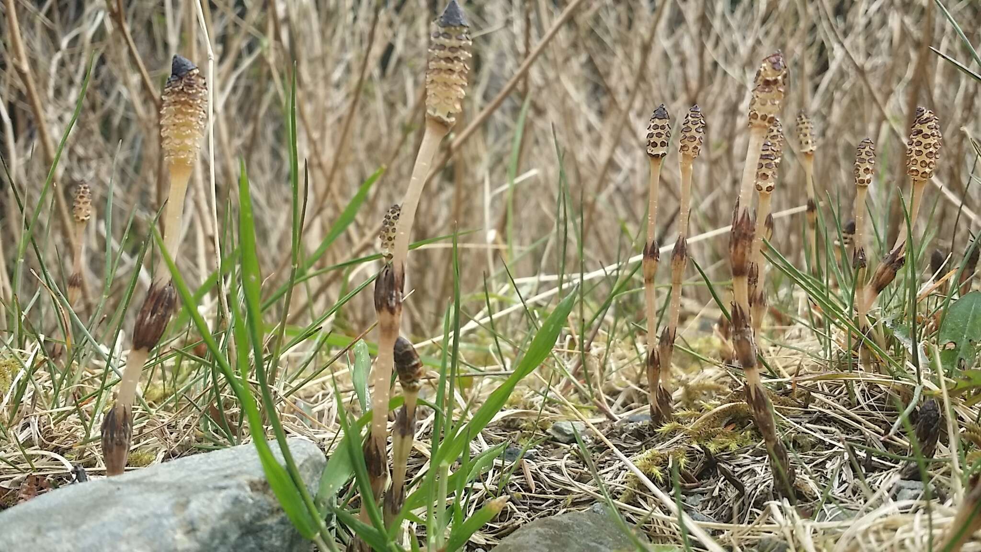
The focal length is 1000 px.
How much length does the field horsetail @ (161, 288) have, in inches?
approx. 4.4 inches
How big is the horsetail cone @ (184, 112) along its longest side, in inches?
approx. 1.1 inches
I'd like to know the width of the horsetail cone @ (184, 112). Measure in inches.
approx. 0.5 inches
